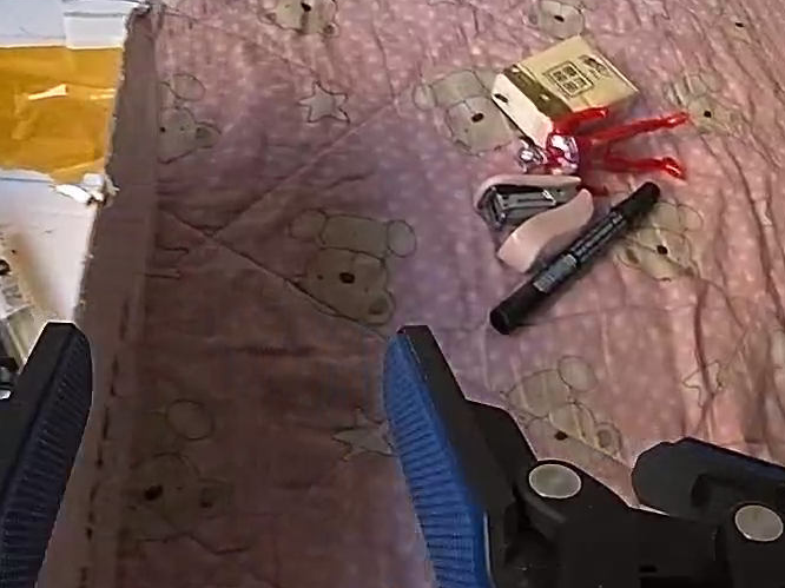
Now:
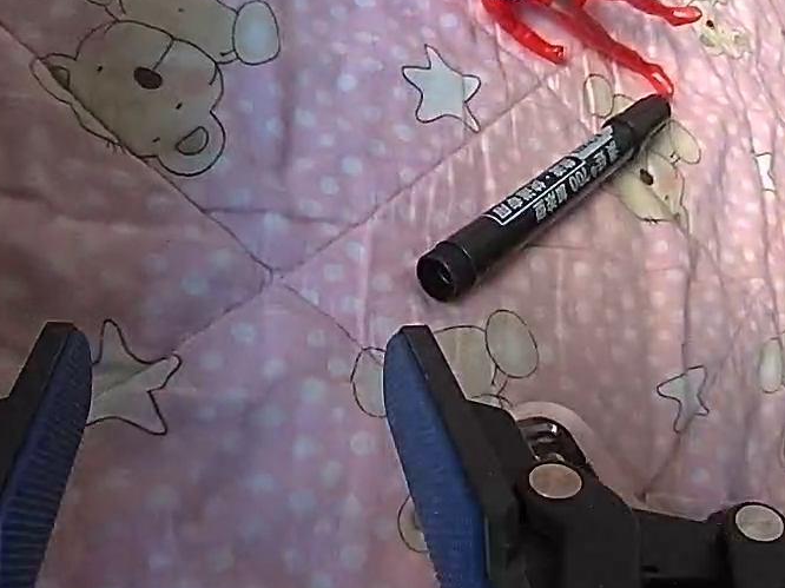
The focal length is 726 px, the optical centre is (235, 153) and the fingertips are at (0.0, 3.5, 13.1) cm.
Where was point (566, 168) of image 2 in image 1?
[588, 244]
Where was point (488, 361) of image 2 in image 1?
[565, 388]
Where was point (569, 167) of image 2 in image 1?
[591, 244]
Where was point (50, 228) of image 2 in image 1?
[318, 365]
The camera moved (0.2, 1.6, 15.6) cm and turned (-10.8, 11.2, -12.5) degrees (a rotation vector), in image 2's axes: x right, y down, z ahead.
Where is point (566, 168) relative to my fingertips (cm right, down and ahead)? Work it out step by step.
Same point in image 1: (588, 244)
Lens distortion: too large to triangulate
Depth by eye ≈ 20.4 cm
Right of the camera ≈ 10.0 cm
Down from the camera ≈ 0.5 cm
Offset = (right, down, depth) - fingertips = (10.0, 0.5, 20.4) - (0.0, 3.5, 13.1) = (10.0, -3.0, 7.3) cm
Between the fingers? no
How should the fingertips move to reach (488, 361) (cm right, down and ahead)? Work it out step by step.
Same point in image 1: (565, 388)
Lens distortion: too large to triangulate
Depth by eye ≈ 17.6 cm
Right of the camera ≈ 6.6 cm
Down from the camera ≈ 5.4 cm
Offset = (right, down, depth) - fingertips = (6.6, 5.4, 17.6) - (0.0, 3.5, 13.1) = (6.6, 1.9, 4.5) cm
Between the fingers? no
